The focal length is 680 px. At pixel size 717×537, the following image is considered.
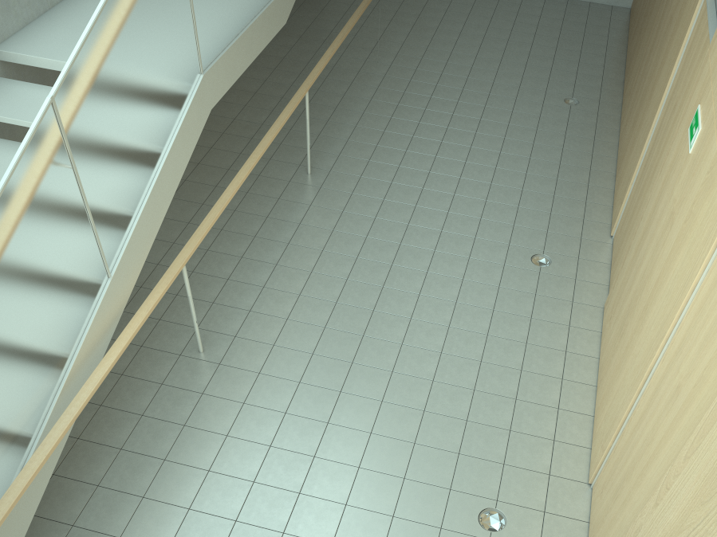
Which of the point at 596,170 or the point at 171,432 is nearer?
the point at 171,432

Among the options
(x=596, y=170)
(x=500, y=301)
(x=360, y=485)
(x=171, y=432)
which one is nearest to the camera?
(x=360, y=485)

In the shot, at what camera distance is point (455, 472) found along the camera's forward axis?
14.7ft

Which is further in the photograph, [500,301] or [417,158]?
[417,158]

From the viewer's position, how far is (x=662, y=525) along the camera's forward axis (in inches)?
105

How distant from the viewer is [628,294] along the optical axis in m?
4.98

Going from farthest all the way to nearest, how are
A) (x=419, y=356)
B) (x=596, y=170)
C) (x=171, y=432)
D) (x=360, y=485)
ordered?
(x=596, y=170), (x=419, y=356), (x=171, y=432), (x=360, y=485)

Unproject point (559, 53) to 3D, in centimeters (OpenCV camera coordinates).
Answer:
(264, -268, 999)

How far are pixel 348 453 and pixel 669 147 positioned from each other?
3.07 m

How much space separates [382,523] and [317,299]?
2277 mm

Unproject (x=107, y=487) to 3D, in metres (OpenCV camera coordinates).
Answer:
(-1.67, 1.40, 4.31)

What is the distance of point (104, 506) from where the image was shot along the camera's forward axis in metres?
4.19

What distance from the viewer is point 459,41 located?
1014 cm

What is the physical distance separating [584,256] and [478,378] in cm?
196

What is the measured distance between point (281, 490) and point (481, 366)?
1.92m

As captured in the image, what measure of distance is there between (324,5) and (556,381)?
291 inches

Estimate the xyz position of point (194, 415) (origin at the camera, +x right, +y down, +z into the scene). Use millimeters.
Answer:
(-1188, 1032, 4828)

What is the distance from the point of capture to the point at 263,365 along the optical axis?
5258 millimetres

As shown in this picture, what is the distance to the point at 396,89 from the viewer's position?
8984 mm

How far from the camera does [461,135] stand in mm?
8180

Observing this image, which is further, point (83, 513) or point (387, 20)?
point (387, 20)

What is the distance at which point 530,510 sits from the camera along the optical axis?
4.25m

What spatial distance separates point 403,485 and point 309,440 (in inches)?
29.9
